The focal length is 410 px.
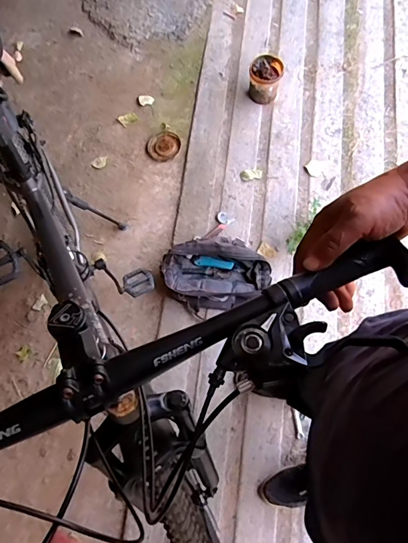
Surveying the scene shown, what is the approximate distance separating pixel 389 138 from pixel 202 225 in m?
0.76

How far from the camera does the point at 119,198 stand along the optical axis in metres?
1.48

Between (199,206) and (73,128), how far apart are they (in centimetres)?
61.2

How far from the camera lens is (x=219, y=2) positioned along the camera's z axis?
1772mm

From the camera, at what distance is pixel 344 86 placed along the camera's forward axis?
1.57 metres

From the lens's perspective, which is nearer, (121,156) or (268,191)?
(268,191)

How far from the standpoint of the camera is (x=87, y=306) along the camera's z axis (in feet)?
1.75

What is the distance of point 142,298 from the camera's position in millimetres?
1342

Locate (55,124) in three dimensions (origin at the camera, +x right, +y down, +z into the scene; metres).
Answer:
(-0.588, -0.582, 1.600)

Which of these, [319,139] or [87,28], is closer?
[319,139]

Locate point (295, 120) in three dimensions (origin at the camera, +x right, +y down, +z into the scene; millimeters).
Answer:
(354, -582, 1569)

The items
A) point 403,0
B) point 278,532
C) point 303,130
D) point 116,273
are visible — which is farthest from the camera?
point 403,0

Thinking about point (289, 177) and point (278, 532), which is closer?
point (278, 532)

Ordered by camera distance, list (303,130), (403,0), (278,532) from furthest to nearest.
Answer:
(403,0) > (303,130) > (278,532)

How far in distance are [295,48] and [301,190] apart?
2.078 feet

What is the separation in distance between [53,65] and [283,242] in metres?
1.23

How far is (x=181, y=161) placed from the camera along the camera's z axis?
1511 mm

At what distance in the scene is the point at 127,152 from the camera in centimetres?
155.2

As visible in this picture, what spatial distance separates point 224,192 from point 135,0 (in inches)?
40.94

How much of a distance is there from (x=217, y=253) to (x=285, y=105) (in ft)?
2.44

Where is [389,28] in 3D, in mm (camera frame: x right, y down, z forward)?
(760, -993, 1664)

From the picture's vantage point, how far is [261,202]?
138.3 cm

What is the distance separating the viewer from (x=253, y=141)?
4.910ft
